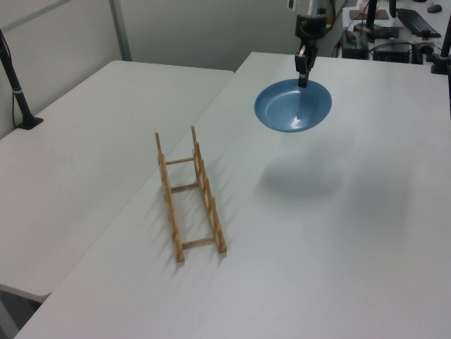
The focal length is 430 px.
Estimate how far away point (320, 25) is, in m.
1.060
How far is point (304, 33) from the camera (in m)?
1.072
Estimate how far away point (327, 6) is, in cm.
103.6
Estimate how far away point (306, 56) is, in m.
1.100
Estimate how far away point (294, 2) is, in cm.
108.5
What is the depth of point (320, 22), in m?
1.056
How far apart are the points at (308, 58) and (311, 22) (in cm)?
9.2
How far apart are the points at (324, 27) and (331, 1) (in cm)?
6.1
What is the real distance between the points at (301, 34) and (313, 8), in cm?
7.0
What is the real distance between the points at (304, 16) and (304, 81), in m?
0.166
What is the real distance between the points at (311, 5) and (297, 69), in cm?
16.1
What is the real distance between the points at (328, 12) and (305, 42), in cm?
8.8
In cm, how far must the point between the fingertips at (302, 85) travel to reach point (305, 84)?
1.5
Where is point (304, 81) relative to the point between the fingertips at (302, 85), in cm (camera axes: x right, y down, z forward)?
0.0, -0.5, -2.2
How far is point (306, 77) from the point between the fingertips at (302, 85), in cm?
2.8
